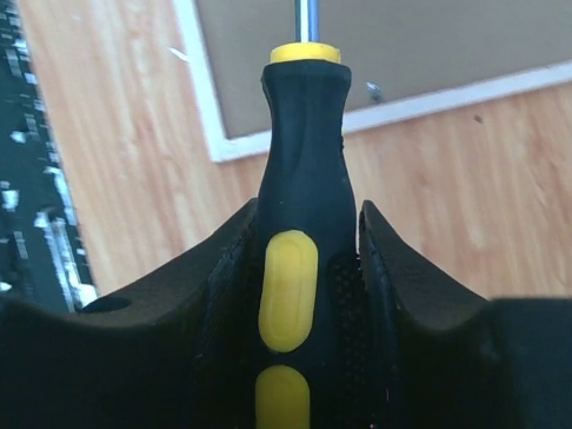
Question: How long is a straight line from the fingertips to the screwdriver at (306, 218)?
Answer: roughly 4.0 cm

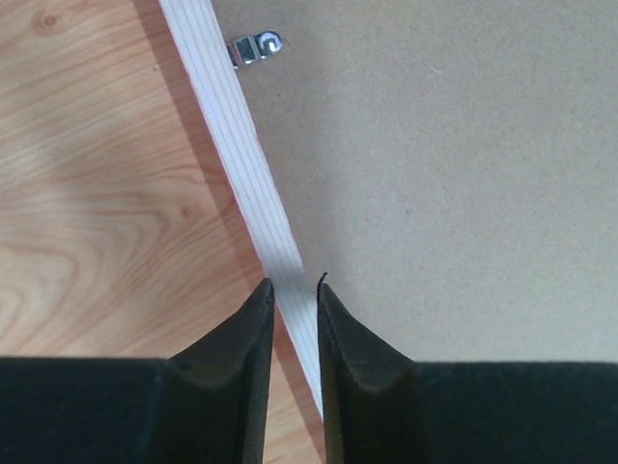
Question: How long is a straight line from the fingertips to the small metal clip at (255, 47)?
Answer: roughly 8.3 cm

